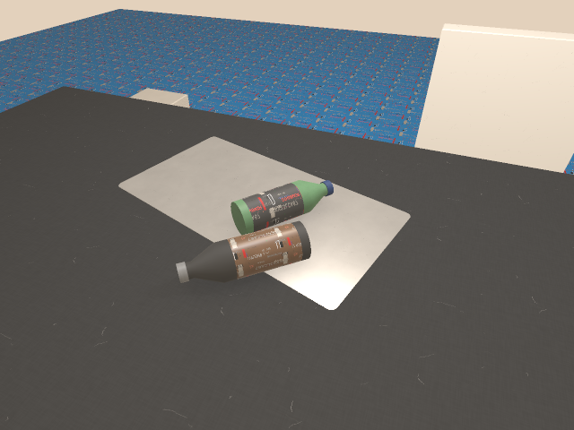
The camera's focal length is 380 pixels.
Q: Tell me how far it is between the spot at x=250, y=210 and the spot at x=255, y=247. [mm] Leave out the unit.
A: 96
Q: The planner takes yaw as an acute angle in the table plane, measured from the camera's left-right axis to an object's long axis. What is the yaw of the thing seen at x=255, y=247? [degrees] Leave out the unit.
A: 21
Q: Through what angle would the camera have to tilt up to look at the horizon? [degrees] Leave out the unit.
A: 39
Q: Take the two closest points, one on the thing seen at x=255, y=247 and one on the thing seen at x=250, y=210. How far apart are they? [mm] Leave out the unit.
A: 28
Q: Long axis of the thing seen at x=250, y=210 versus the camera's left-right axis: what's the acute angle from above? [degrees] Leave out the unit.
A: 30
